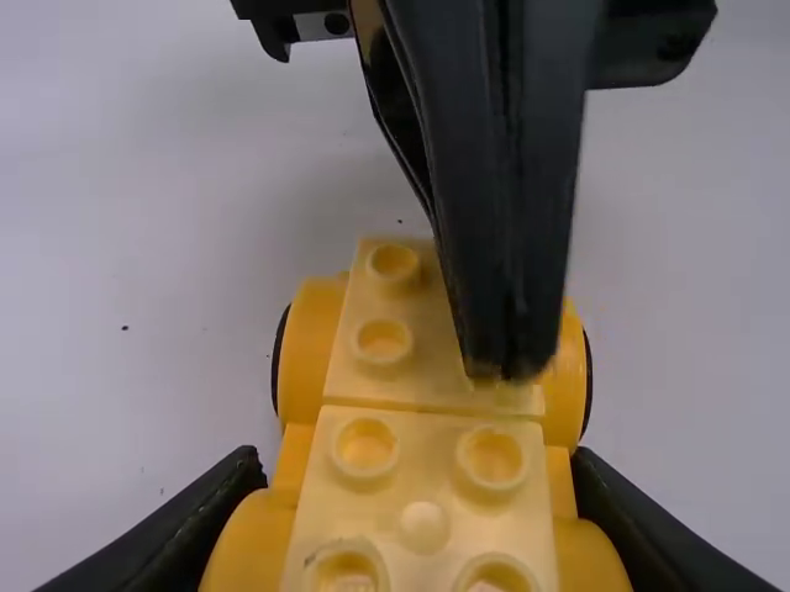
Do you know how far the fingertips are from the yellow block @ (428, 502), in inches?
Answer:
1.4 inches
